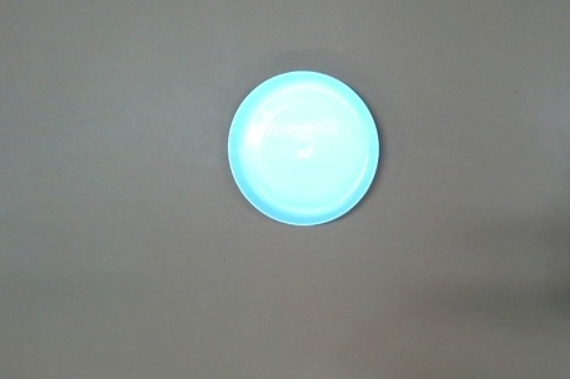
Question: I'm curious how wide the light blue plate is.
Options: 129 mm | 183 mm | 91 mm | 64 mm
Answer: 183 mm

